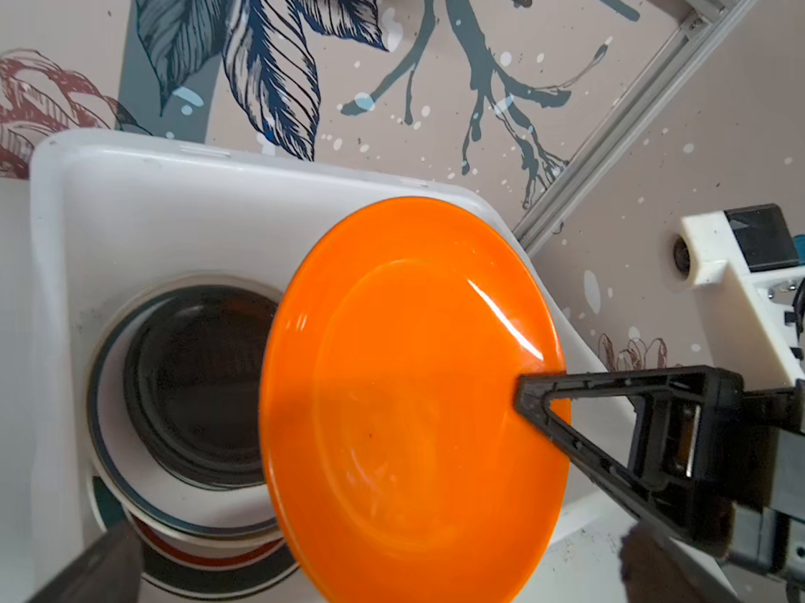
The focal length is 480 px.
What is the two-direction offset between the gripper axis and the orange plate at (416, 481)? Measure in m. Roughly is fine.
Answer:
right by 0.02 meters, down by 0.07 meters
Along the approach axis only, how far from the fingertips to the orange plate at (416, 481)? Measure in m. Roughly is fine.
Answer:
~0.08 meters
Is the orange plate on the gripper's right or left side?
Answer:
right
